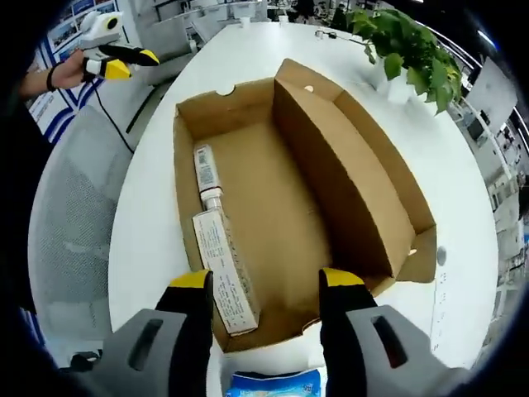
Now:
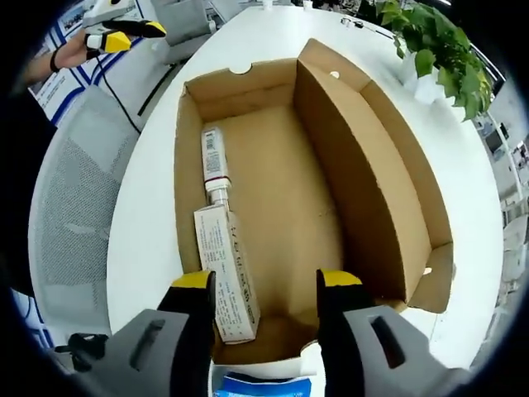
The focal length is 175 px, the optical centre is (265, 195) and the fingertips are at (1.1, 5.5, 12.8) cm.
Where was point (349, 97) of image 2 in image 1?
[323, 108]
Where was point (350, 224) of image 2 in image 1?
[334, 220]
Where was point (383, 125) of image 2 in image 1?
[358, 131]
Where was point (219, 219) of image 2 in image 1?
[215, 220]
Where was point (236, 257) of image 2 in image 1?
[233, 254]
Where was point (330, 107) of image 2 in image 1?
[306, 120]
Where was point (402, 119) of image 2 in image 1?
[375, 124]
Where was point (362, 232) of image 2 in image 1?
[345, 225]
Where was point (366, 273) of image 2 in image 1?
[350, 258]
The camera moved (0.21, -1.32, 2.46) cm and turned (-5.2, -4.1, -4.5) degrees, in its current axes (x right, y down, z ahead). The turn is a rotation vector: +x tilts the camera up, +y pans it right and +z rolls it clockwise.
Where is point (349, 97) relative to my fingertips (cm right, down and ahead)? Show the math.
Same point in image 1: (323, 108)
Lens distortion: too large to triangulate
Depth by eye ≈ 18.6 cm
Right of the camera ≈ 11.2 cm
Down from the camera ≈ -13.1 cm
From the fingertips = (right, down, depth) − fingertips = (11.2, -13.1, 18.6) − (1.1, 5.5, 12.8) = (10.1, -18.6, 5.8) cm
Is that point where the fingertips would close? no
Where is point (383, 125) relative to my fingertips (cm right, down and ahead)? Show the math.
Same point in image 1: (358, 131)
Lens distortion: too large to triangulate
Depth by eye ≈ 21.8 cm
Right of the camera ≈ 19.2 cm
Down from the camera ≈ -11.4 cm
From the fingertips = (right, down, depth) − fingertips = (19.2, -11.4, 21.8) − (1.1, 5.5, 12.8) = (18.1, -16.9, 9.0) cm
Is that point where the fingertips would close? no
